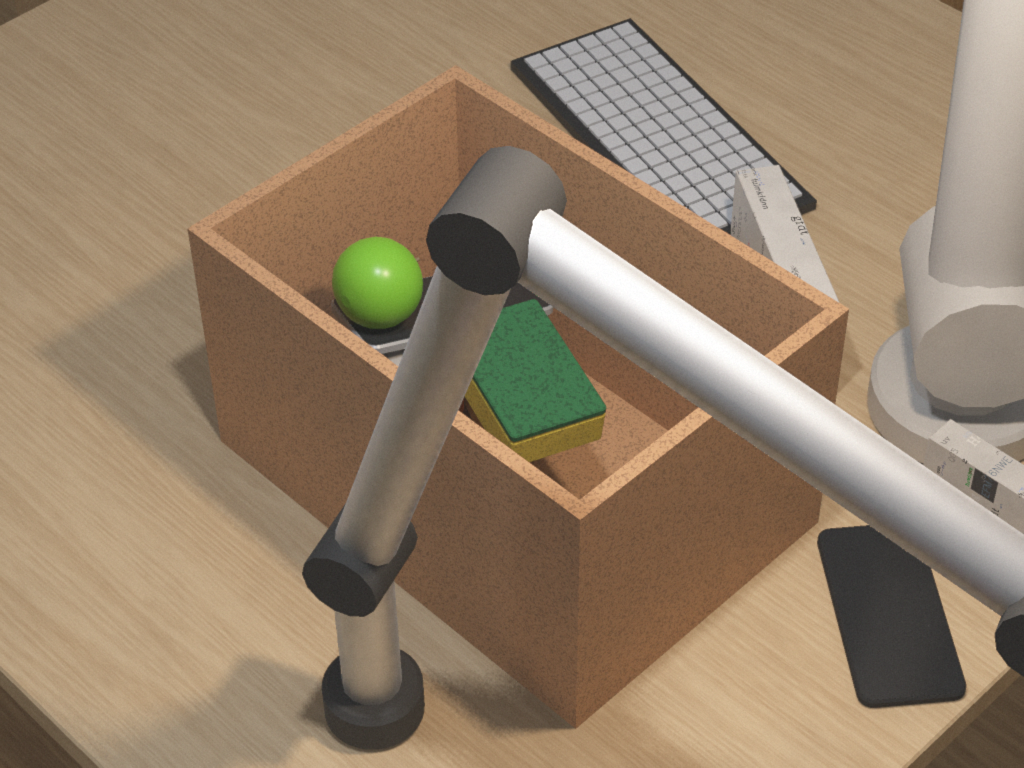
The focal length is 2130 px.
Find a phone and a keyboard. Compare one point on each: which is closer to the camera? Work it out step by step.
Phone: at (889, 620), depth ≈ 150.8 cm
Keyboard: at (648, 118), depth ≈ 188.9 cm
Comparison: 150.8 < 188.9
Closer: phone
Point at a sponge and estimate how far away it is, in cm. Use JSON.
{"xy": [534, 387], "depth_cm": 149.2}
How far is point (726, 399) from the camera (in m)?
1.058
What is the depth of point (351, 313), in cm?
151.3
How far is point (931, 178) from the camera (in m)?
1.853
